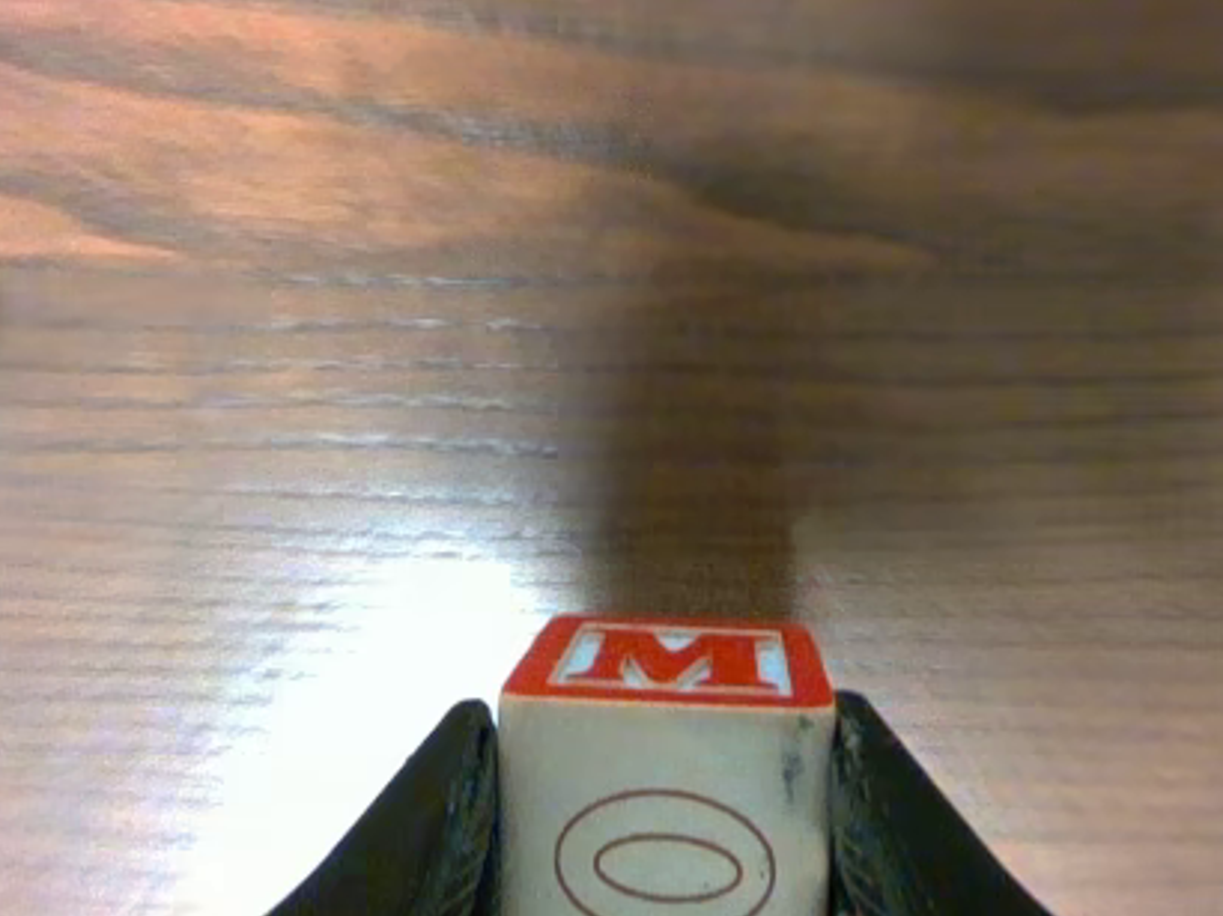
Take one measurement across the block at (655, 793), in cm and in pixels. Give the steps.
True size: about 2.8 cm
Edge pixels: (502, 793), (827, 793)
Apparent size = 827 - 502 = 325 px
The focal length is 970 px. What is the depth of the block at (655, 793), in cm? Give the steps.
Distance = focal length * true size / apparent size = 970 * 2.8 / 325 = 8.4 cm
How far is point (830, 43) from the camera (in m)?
0.13
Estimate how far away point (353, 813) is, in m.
0.14
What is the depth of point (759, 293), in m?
0.13
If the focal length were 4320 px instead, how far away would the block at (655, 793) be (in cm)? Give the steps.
Distance = focal length * true size / apparent size = 4320 * 2.8 / 325 = 37.2 cm
